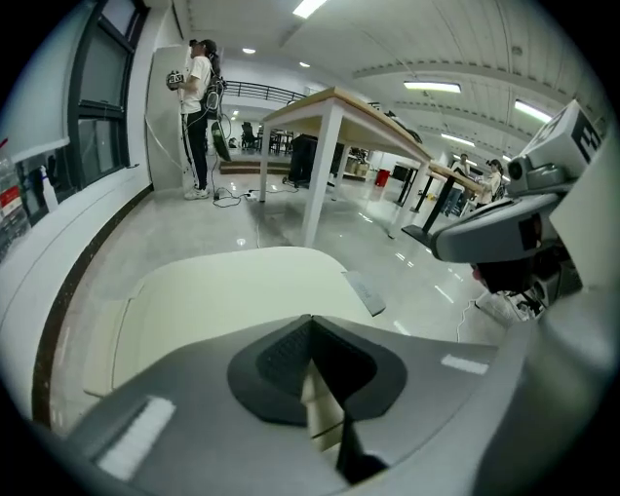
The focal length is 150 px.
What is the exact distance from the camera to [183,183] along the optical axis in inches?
55.50

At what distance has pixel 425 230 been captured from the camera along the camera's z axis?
135.5 cm

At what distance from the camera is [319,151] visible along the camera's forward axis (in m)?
0.486

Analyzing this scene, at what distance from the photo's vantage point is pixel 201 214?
97.7 cm

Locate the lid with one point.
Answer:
(223, 289)

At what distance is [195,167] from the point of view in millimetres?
1028

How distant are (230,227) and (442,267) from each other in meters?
1.673

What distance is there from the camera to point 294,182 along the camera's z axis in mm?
1962

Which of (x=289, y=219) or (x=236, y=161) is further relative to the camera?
(x=236, y=161)

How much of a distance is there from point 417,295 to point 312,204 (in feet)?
2.543

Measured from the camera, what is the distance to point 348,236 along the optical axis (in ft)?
3.602

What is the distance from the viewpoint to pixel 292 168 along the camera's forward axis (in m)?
1.884

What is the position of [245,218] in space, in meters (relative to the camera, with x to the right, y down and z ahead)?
(-0.481, -0.217, 1.031)

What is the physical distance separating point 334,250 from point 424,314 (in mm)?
624

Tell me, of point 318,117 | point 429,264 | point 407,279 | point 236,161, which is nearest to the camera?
point 318,117

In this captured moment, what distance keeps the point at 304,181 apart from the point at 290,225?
4.059 feet

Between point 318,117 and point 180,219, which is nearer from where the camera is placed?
point 318,117

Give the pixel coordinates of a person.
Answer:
(196, 104)

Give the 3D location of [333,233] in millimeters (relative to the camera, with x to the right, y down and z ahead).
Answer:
(179, -110, 1094)
